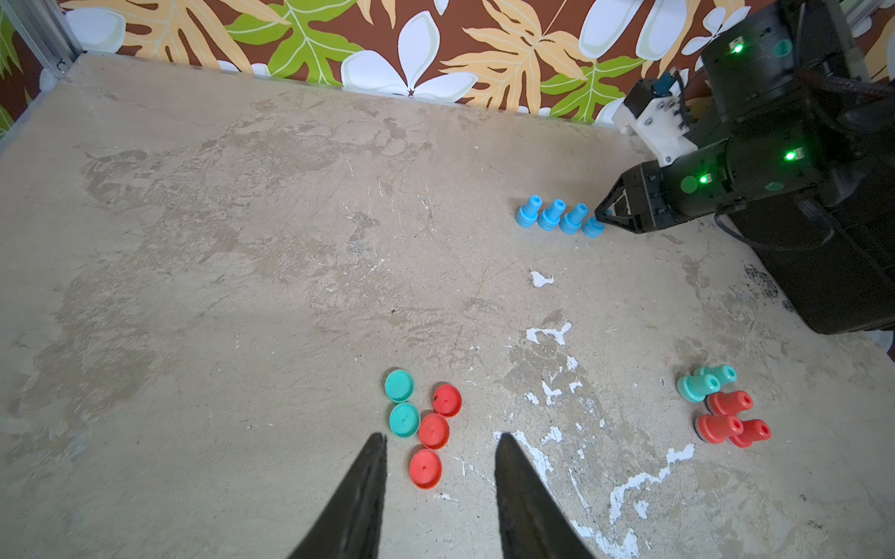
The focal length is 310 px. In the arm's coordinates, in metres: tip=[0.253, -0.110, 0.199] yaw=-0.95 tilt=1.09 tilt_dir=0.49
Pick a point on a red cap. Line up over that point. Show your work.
Red cap: at (425, 469)
Where the gripper would land: (387, 485)
Gap right in the image ≈ 0.028 m
Gap up in the image ≈ 0.010 m
Image right, in the arm's axes = (cos(yaw), sin(yaw)) = (cos(-0.95), sin(-0.95)) = (0.582, -0.813)
Image up, in the arm's axes = (-sin(yaw), cos(yaw)) = (0.813, 0.582)
Move = gap right × image right + gap up × image up = 0.028 × (0.582, -0.813) + 0.010 × (0.813, 0.582) = (0.024, -0.017) m
Goal = tip + move = (0.253, -0.110) + (0.024, -0.017) = (0.277, -0.127) m
Distance to move = √(0.024² + (-0.017)²) = 0.029 m
Lined up already (within 0.02 m)? 0.029 ≥ 0.02, so no
